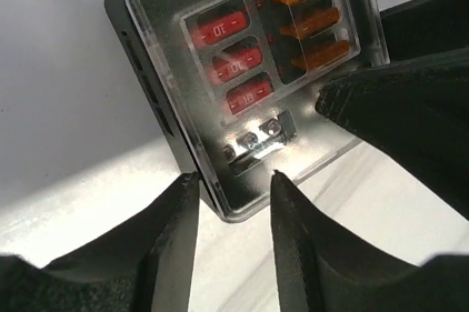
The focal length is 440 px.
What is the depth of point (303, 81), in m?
0.142
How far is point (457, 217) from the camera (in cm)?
26.8
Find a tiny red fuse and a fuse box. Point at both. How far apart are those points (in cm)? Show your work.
Tiny red fuse: pixel (238, 61), depth ≈ 12.8 cm
Fuse box: pixel (236, 28), depth ≈ 12.5 cm
Difference in the image plane ≈ 0.9 cm
Depth difference = 12.8 - 12.5 = 0.3 cm
Straight-line distance = sqrt(difference in the image plane^2 + depth difference^2) = sqrt(0.9^2 + 0.3^2) = 0.9 cm
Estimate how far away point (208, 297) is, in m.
0.197
